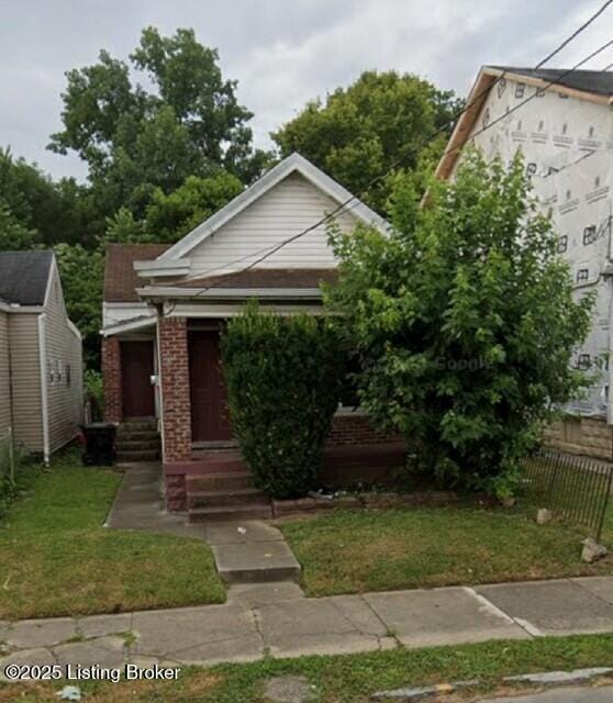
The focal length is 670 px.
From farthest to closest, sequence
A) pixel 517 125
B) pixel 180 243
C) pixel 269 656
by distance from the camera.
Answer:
pixel 517 125
pixel 180 243
pixel 269 656

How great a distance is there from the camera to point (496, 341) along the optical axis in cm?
806

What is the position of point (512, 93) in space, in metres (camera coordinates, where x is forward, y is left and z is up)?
(14.49, -4.45, 5.56)

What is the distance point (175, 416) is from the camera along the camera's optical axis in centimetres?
952

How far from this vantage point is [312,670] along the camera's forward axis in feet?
14.0

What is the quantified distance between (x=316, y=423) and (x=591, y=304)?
380cm

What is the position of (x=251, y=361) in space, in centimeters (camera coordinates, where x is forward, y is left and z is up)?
(837, 69, -13)

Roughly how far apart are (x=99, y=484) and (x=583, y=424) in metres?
8.59

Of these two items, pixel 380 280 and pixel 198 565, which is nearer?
pixel 198 565

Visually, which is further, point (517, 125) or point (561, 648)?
point (517, 125)

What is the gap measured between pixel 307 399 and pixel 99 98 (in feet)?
116

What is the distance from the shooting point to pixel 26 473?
12273 mm

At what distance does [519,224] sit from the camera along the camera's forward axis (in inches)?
333

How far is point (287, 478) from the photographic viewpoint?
8422 millimetres

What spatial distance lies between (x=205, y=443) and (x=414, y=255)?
490cm

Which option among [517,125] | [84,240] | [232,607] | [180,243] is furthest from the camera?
[84,240]

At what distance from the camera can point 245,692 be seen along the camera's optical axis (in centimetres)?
399

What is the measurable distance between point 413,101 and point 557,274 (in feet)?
85.4

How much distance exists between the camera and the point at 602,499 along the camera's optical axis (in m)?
7.50

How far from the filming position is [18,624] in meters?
5.18

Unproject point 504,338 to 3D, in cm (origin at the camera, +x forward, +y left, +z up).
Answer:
(811, -240, 15)

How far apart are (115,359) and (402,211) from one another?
11.1 metres
